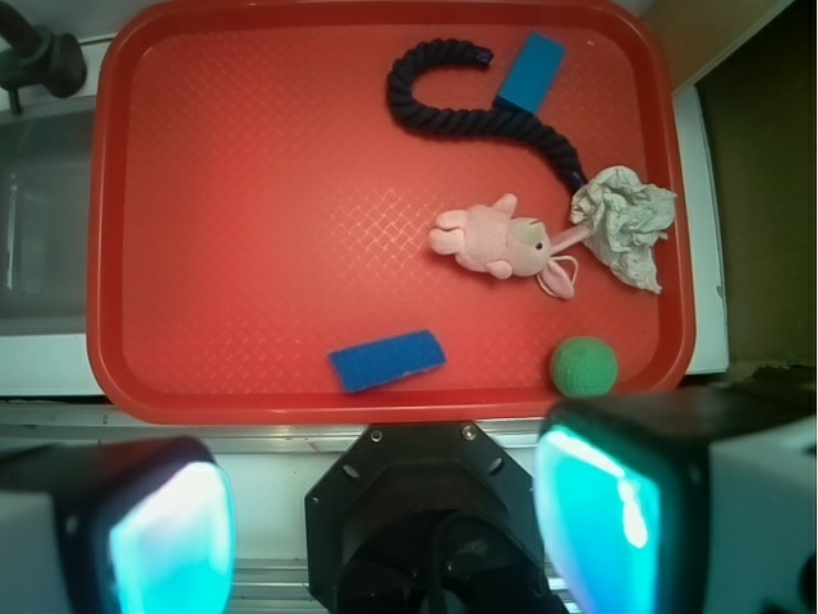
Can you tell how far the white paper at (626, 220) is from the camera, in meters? Its depth is about 0.265 meters.
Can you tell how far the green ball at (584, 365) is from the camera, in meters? Its depth is about 0.251 meters.
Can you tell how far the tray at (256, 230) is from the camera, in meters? Its depth is about 0.285 meters.
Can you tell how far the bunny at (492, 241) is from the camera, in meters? Its depth is about 0.262 meters.
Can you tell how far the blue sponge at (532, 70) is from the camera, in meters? Its depth is about 0.288 meters.
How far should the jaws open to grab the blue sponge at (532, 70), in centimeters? Best guess: 3.0 centimeters.
